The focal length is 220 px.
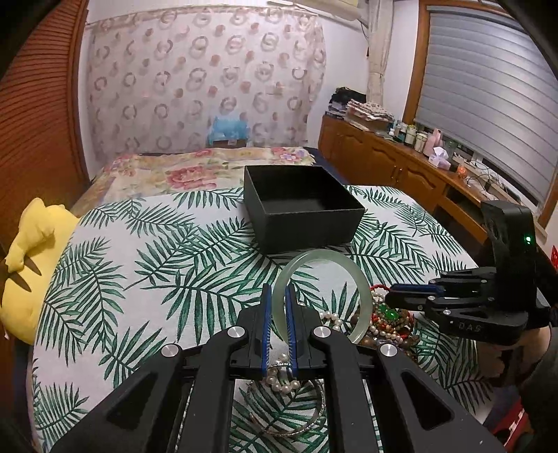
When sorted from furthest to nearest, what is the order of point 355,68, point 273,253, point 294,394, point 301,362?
1. point 355,68
2. point 273,253
3. point 294,394
4. point 301,362

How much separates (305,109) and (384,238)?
206.5 cm

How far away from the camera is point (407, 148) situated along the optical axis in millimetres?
1367

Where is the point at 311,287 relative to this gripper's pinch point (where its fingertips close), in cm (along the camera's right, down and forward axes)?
(3.6, 1.9, 9.3)

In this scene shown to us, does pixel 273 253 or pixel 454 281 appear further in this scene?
pixel 273 253

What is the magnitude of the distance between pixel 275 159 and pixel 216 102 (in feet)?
3.266

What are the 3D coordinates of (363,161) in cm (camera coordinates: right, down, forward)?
(71.3, -63.9, 163.1)

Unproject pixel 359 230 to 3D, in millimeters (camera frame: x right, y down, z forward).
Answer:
(123, -10, 313)

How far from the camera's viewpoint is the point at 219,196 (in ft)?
1.103

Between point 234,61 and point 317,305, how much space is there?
210.2cm

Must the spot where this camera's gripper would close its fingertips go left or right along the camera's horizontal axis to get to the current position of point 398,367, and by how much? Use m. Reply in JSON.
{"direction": "right", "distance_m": 0.042}

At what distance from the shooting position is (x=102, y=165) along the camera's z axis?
1.534 meters

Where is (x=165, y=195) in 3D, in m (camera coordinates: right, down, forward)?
(-0.192, -0.071, 0.322)

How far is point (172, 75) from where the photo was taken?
1.305 m

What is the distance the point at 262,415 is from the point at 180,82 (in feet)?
7.020

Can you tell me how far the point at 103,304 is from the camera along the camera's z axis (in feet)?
0.526

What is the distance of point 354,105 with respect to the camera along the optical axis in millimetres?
1540

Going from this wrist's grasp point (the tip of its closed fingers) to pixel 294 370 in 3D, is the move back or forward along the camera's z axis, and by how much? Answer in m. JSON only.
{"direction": "back", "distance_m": 0.063}

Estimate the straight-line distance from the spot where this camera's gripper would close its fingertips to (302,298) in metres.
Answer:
0.089

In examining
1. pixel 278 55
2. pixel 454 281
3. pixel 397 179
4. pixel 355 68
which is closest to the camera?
pixel 454 281

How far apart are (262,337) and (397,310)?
169 mm

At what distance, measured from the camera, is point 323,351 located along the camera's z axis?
7.3cm

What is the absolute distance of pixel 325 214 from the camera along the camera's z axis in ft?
0.770

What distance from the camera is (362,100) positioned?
5.615 ft

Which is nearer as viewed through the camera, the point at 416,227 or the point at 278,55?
the point at 416,227

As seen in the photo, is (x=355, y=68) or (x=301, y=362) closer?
(x=301, y=362)

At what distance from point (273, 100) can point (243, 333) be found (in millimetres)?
2173
